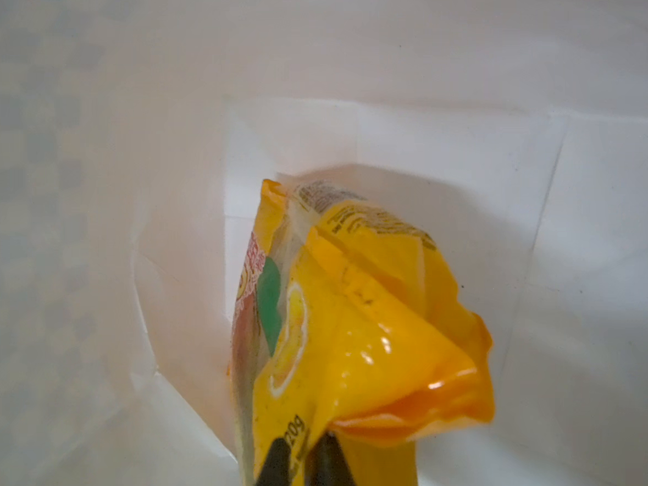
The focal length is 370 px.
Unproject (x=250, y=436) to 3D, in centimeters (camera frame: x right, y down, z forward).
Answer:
(-2.1, 5.2, 10.6)

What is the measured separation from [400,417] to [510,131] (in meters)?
0.124

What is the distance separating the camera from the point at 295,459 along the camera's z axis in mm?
80

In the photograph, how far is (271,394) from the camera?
0.098m

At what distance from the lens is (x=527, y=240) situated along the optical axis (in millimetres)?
165

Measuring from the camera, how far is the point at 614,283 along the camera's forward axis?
0.155m

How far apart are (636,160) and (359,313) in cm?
12.6

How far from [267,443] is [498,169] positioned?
0.137m

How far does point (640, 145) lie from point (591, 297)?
59mm

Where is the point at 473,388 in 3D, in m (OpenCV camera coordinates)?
(0.032, 0.030, 0.082)

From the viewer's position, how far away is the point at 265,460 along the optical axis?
0.075 meters

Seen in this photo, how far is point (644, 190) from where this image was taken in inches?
5.54

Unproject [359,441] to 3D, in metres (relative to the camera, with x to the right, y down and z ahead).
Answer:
(0.008, 0.041, 0.083)

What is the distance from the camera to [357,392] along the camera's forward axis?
81 mm

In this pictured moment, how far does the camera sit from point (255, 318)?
0.131m

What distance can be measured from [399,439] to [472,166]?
0.121 meters

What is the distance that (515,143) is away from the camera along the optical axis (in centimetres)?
15.7
